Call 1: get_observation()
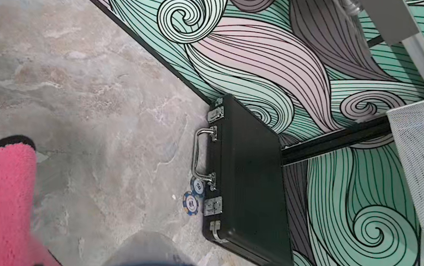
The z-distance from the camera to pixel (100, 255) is 40.6 cm.
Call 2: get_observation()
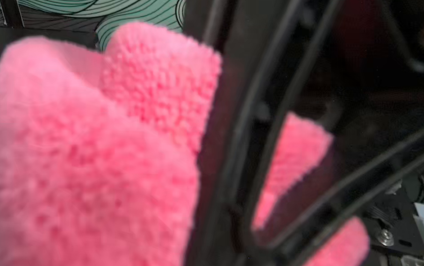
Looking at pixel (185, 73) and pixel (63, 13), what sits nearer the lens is pixel (185, 73).
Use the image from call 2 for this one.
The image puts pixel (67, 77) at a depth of 5.2 cm.
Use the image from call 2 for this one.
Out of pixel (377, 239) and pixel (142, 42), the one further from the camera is pixel (377, 239).
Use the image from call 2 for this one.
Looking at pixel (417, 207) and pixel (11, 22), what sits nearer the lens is pixel (417, 207).
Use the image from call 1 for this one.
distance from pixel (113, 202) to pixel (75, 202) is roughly 6.4 cm
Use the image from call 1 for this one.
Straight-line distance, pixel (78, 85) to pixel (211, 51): 32.7 cm.
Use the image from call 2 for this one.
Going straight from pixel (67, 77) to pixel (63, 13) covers 78.2 cm.
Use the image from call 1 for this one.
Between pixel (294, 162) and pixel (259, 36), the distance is 38.4 cm.
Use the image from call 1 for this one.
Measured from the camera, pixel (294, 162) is 90.5 cm away.
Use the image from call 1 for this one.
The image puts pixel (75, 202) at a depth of 39.4 cm.
